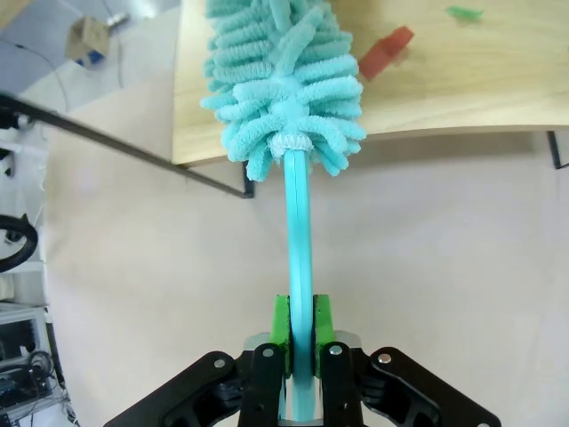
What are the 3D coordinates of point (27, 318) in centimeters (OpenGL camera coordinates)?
(-153.0, -58.4, -151.2)

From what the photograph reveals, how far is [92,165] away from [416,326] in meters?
0.546

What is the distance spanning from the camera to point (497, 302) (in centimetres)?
28.7

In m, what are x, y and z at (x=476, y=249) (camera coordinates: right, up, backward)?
(0.213, -0.028, -0.299)

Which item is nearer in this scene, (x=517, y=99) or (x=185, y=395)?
(x=185, y=395)

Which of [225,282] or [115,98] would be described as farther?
[115,98]

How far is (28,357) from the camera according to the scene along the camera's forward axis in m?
1.413

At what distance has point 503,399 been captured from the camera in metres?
0.271

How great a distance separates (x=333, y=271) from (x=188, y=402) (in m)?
0.285

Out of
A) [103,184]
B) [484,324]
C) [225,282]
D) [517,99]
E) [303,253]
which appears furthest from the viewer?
[103,184]

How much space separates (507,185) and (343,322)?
9.40 inches

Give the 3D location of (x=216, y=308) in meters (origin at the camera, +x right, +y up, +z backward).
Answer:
(-0.076, -0.109, -0.400)

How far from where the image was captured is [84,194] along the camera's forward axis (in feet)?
1.640

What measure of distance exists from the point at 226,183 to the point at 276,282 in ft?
0.449

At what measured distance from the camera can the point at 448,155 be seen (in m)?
0.314

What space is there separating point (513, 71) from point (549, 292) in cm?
25.6

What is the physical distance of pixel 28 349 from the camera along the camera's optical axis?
56.63 inches

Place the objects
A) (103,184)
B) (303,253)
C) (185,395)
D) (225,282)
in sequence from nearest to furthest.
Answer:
(185,395)
(303,253)
(225,282)
(103,184)

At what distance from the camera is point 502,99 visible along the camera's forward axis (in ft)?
0.516

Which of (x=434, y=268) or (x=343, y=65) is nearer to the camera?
(x=343, y=65)

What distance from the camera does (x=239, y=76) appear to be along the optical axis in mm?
137

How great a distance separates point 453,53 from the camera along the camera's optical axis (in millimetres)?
169

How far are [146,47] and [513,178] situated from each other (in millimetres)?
1308
